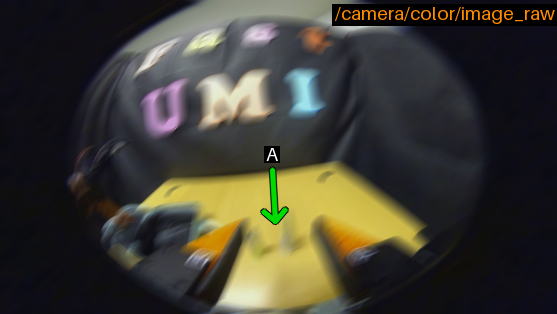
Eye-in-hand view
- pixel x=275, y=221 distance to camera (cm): 42.8
